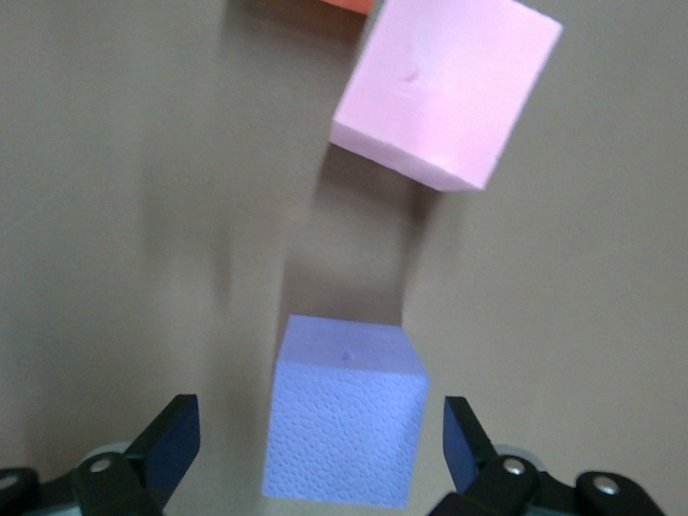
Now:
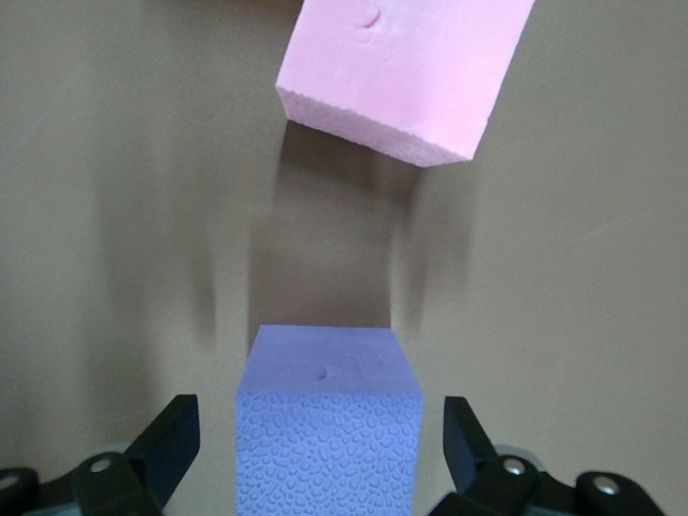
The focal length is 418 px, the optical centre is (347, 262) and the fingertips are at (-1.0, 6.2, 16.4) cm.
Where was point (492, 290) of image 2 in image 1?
[492, 300]
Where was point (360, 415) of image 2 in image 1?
[375, 390]
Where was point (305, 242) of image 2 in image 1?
[334, 246]
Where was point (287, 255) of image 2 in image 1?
[318, 256]
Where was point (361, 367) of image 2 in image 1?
[377, 353]
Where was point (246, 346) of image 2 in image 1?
[277, 332]
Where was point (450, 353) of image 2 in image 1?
[452, 352]
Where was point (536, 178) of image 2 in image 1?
[536, 207]
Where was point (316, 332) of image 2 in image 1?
[339, 324]
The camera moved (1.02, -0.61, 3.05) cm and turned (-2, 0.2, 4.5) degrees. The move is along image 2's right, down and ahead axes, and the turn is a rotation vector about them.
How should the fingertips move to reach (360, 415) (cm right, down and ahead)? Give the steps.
In image 1: (375, 390)
Lens distortion: small
Corrected for the turn = (375, 390) rotated by (2, -0.2, -4.5) degrees = (383, 372)
Parallax in y = 372 - 415 = -43 px
Pixels from centre = 372 - 262 = 110 px
Depth = (focal length * move down - pixels from centre * move ahead) / parallax = (418 * (-0.61) - 110 * 3.05) / (-43) = (-254.98 - 335.5) / (-43) = -590.48 / (-43) = 13.7 cm
Right of the camera = (x - centre x) * depth / focal length = (360 - 347) * 13.7 / 418 = 0.4 cm
Down from the camera = (y - centre y) * depth / focal length = (415 - 262) * 13.7 / 418 = 5.0 cm
From the fingertips = (right, down, depth) - fingertips = (0.4, 5.0, 13.7) - (-1.0, 6.2, 16.4) = (1.4, -1.2, -2.7) cm
Between the fingers? maybe
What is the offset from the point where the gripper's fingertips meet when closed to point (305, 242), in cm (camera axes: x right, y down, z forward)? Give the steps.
In image 1: (334, 246)
Lens distortion: small
Corrected for the turn = (334, 246) rotated by (2, -0.2, -4.5) degrees = (331, 233)
Parallax in x = 331 - 305 = 26 px
Pixels from centre = 331 - 347 = -16 px
Depth = (focal length * move right - pixels from centre * move ahead) / parallax = (418 * 1.02 - (-16) * 3.05) / 26 = (426.36 - (-48.8)) / 26 = 475.16 / 26 = 18.3 cm
Right of the camera = (x - centre x) * depth / focal length = (305 - 347) * 18.3 / 418 = -1.8 cm
Down from the camera = (y - centre y) * depth / focal length = (242 - 262) * 18.3 / 418 = -0.9 cm
From the fingertips = (right, down, depth) - fingertips = (-1.8, -0.9, 18.3) - (-1.0, 6.2, 16.4) = (-0.8, -7.1, 1.9) cm
Between the fingers? no
